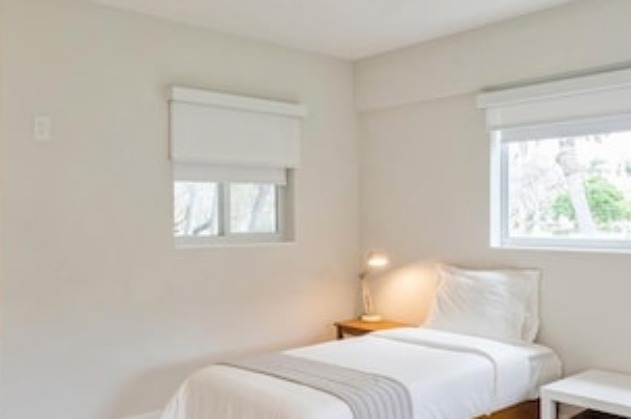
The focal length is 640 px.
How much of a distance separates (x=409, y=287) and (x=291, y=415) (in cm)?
223

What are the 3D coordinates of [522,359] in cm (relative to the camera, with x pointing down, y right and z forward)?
(82, 112, 330)

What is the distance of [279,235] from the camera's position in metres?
4.58

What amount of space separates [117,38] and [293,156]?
133 cm

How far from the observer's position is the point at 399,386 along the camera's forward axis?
2727mm

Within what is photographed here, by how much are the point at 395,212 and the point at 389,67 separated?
1039mm

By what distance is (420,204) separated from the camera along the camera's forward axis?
4482 mm

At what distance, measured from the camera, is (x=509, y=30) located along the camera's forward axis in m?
3.87

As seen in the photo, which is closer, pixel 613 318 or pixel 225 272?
pixel 613 318

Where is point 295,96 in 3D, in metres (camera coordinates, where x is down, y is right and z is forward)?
(-0.77, -0.12, 4.58)

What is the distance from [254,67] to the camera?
436cm

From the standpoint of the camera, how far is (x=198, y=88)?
13.3 feet

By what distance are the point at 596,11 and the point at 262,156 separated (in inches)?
86.1

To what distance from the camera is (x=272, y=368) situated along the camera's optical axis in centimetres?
302

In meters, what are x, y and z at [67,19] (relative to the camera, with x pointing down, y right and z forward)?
(-0.98, -1.29, 3.61)

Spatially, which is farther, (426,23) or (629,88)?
(426,23)

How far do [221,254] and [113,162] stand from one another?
86 centimetres

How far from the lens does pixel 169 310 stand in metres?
3.89

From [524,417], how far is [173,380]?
2.10 m

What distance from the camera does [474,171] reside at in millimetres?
4124
